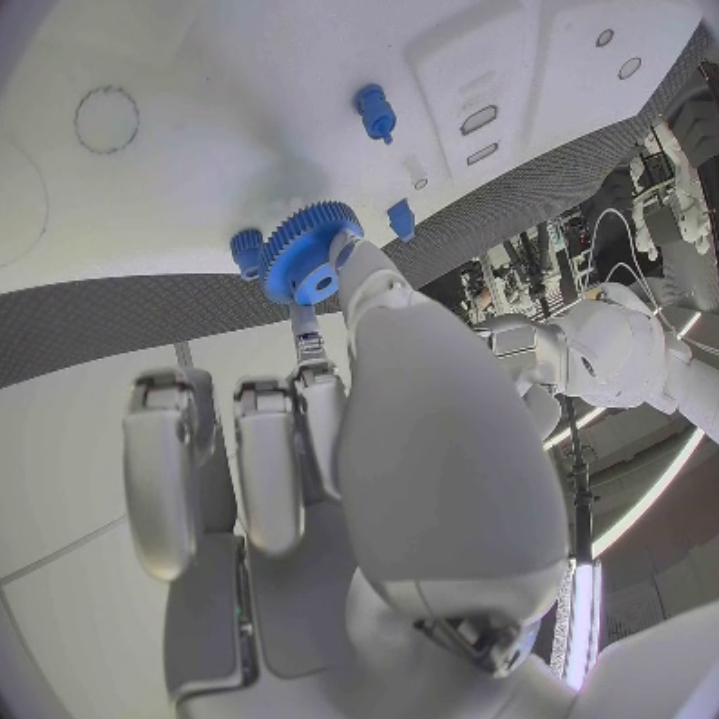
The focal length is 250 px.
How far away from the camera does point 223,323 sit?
0.257 m

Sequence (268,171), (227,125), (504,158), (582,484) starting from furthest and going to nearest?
(582,484) → (504,158) → (268,171) → (227,125)

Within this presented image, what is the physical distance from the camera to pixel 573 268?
251.0 centimetres

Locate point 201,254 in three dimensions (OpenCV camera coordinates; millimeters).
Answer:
(-104, -54, 136)

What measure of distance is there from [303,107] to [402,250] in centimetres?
24.9

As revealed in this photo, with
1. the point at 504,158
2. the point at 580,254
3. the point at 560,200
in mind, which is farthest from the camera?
the point at 580,254

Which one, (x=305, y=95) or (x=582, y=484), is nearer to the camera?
(x=305, y=95)

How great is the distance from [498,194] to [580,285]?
12.390ft

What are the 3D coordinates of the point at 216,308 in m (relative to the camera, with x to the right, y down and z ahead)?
(-0.143, -0.039, 0.218)

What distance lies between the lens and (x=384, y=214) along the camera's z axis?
19.7 cm

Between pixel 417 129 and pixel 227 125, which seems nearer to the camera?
pixel 227 125

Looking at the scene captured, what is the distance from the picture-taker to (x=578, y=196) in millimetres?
333

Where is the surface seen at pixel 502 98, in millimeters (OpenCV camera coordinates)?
(78, -117, 90)

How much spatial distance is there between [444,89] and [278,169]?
88 mm

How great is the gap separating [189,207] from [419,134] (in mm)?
131

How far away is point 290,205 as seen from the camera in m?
0.137

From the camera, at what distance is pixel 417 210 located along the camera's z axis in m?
0.214

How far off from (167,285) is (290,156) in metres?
0.120

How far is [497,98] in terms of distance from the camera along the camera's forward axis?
0.294 ft

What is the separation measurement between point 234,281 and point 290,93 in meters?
0.147

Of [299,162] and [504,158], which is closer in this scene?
[299,162]

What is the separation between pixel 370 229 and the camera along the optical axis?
0.697 ft

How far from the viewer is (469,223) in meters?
0.304
